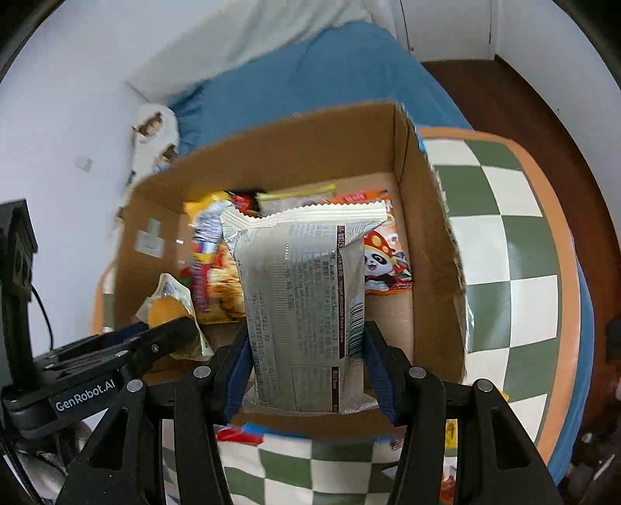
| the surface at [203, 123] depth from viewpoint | 1004 millimeters. |
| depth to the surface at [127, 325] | 237 millimeters. |
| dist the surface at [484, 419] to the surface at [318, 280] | 81 millimeters. |
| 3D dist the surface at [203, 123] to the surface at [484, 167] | 1251 millimeters. |
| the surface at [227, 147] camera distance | 214 millimeters. |
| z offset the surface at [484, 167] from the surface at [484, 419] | 189 millimeters. |
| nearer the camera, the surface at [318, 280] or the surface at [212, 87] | The surface at [318, 280]. |
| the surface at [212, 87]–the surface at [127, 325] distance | 1465 millimeters. |
